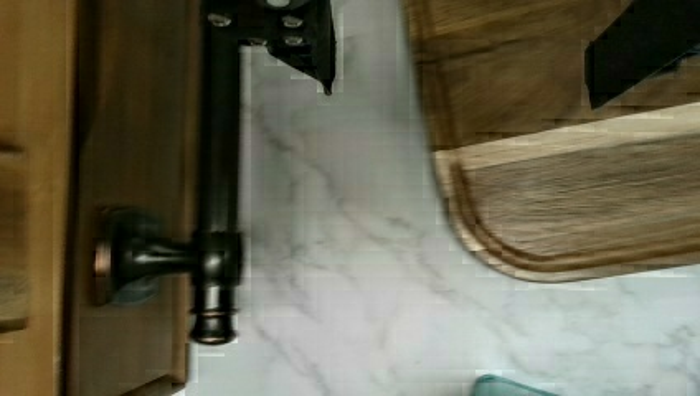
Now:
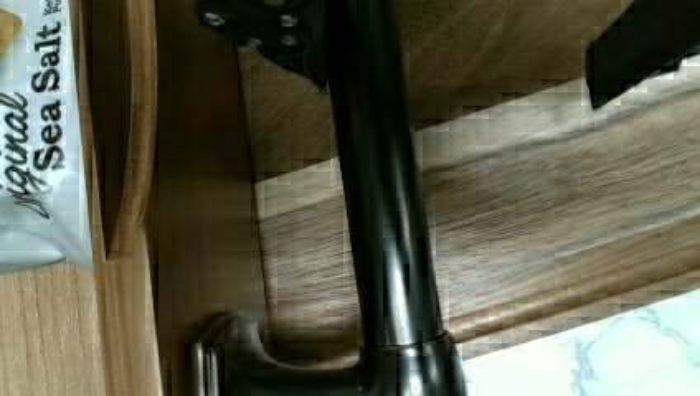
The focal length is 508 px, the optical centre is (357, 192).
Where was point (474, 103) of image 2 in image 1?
[662, 102]
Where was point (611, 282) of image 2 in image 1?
out of view
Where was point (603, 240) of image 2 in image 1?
out of view
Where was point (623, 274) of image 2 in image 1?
out of view
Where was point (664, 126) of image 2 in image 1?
out of view
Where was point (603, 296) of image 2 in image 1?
out of view
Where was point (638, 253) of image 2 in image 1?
out of view
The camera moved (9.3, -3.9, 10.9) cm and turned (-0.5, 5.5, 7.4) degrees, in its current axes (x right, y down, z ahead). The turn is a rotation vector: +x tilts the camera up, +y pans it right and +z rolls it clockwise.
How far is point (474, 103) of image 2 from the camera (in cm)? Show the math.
In image 1: (662, 102)
Lens distortion: small
Without the rotation = (662, 102) rotated by (0.5, -5.5, -7.4) degrees = (586, 68)
Parallax in x = 586 - 474 = 112 px
Pixels from centre = 586 - 357 = 229 px
Depth = (focal length * move right - pixels from centre * move ahead) / parallax = (508 * 9.3 - 229 * 10.9) / 112 = (4724.4 - 2496.1) / 112 = 2228.3 / 112 = 19.9 cm
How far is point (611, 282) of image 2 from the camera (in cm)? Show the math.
In image 1: out of view, so can't triangulate
Estimated depth ≈ 19.6 cm
